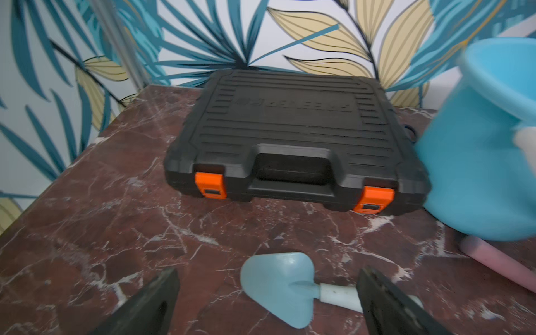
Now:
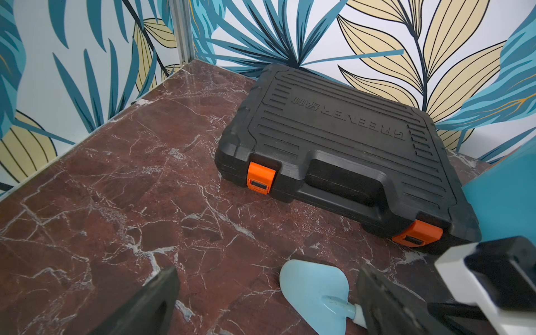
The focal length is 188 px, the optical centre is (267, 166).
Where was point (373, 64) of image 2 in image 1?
[315, 45]
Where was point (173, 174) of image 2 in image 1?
[133, 202]
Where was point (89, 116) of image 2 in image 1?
[49, 167]
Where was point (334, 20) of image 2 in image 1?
[265, 13]
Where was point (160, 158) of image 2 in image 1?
[119, 191]
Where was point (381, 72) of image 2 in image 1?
[325, 50]
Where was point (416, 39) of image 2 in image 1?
[347, 10]
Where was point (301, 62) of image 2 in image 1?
[248, 61]
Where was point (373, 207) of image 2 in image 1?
[325, 184]
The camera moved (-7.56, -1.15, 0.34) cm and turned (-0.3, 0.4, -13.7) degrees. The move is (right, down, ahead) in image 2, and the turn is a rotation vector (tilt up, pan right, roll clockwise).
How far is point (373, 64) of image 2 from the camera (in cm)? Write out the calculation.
In image 1: (315, 45)
Lens distortion: small, but non-square pixels can throw off triangulation
Depth by eye ≈ 42.9 cm
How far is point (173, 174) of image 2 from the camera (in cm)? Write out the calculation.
In image 1: (133, 202)
Lens distortion: small
Without the rotation = (133, 202) rotated by (0.3, -0.4, 13.7) degrees = (126, 168)
Disparity in x = 126 − 173 = -47 px
Pixels from centre = 126 − 267 = -141 px
Depth = (focal length × move right − pixels from centre × move ahead) / disparity = (188 × (-7.56) − (-141) × 0.34) / (-47) = (-1421.28 − (-47.94)) / (-47) = -1373.34 / (-47) = 29.2 cm
